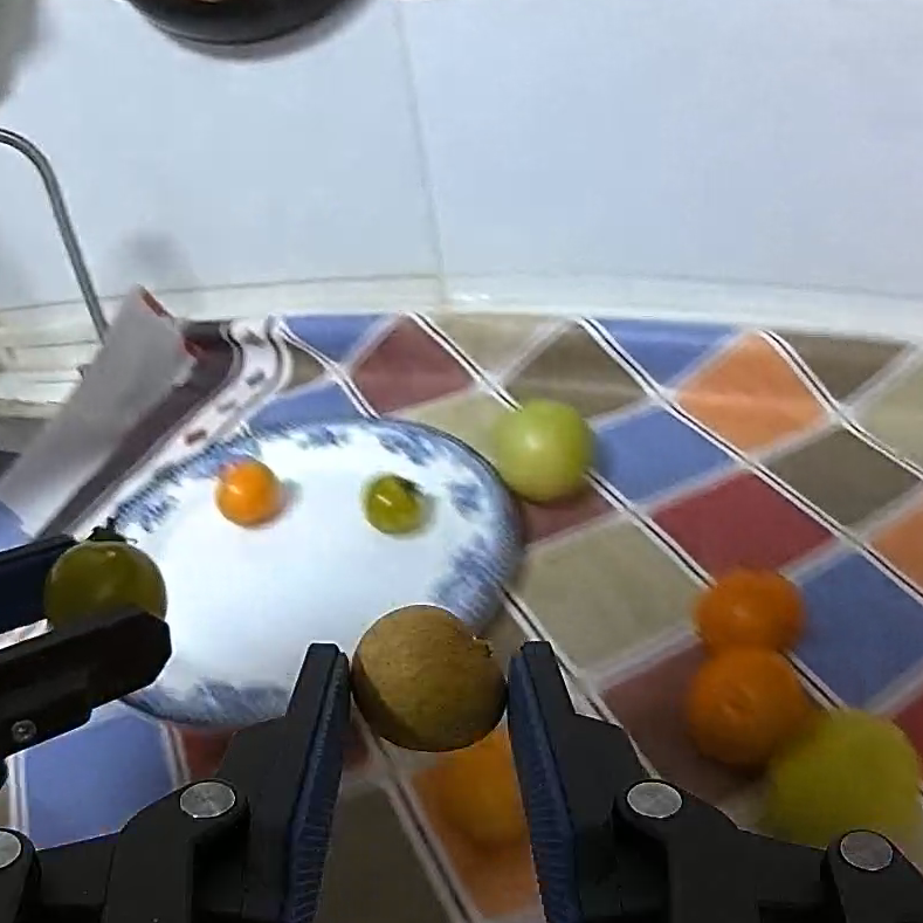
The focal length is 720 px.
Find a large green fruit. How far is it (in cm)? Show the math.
Location: (544, 442)
Edge pixels: (542, 400), (542, 502)
Apparent size = 502 - 400 = 102 px
Real size ≈ 4.8 cm
Depth = focal length * real size / apparent size = 720 * 4.8 / 102 = 33.9 cm
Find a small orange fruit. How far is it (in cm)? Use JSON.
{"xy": [745, 707], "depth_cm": 20.5}
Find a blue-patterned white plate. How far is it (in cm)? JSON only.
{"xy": [252, 596], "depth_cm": 32.6}
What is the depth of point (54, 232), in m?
0.548
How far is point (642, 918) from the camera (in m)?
0.065
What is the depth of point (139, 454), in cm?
45.7
